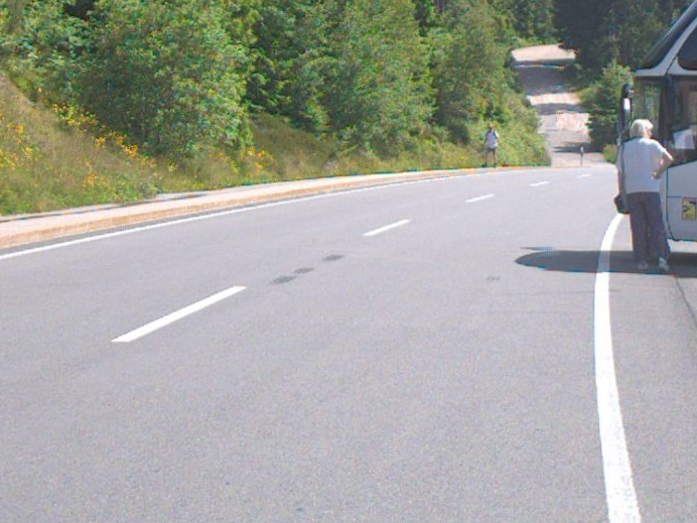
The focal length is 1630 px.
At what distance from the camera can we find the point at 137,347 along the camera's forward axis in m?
11.2

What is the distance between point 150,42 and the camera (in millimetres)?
38023

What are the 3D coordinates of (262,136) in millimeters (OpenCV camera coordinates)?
(-2662, -3659, 49986)

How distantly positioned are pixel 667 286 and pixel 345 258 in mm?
4092

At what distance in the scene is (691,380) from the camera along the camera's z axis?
1024 centimetres

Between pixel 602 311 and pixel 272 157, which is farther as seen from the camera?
pixel 272 157

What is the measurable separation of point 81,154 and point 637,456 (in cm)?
2529

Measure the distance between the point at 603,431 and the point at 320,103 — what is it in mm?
50371

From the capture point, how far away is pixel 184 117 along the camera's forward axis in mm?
37845

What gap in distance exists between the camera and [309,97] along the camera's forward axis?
183ft

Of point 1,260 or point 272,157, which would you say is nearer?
point 1,260

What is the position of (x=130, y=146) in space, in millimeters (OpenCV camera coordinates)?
(-5054, -2554, 37742)

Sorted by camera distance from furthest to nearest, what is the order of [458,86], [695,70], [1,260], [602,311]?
[458,86], [695,70], [1,260], [602,311]

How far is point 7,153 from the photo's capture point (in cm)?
2880

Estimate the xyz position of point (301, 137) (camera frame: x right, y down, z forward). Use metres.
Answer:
(-1.54, -3.91, 53.68)

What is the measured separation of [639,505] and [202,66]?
32967 mm

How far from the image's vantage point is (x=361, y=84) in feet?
189

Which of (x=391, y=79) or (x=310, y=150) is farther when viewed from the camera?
(x=391, y=79)

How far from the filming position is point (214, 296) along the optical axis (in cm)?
1452

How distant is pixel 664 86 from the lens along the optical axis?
1942 centimetres

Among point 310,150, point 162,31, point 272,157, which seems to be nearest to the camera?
point 162,31

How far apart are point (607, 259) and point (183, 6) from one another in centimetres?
2091

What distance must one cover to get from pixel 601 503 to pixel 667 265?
12145mm
